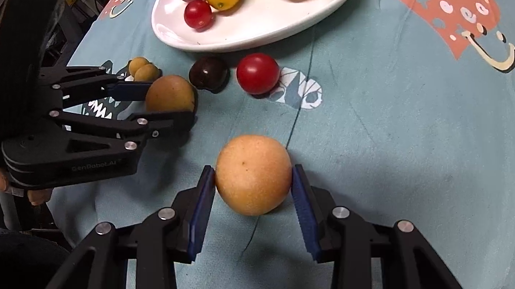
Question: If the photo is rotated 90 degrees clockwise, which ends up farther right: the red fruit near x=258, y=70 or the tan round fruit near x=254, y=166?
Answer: the red fruit

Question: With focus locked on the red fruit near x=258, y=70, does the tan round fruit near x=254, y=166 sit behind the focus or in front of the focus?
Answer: in front of the focus

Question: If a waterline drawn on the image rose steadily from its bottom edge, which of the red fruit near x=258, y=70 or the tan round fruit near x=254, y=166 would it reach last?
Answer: the red fruit

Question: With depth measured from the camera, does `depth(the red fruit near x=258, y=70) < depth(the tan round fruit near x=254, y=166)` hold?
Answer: no

